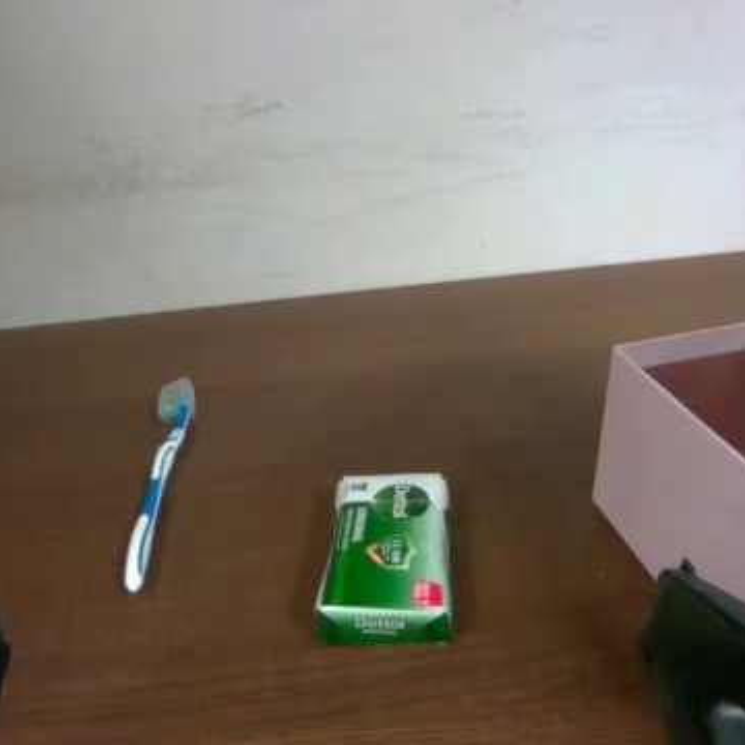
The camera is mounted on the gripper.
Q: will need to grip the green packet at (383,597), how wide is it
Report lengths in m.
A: 0.052 m
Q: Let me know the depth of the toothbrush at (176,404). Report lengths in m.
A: 0.463 m
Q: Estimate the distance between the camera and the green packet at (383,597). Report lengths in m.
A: 0.279 m
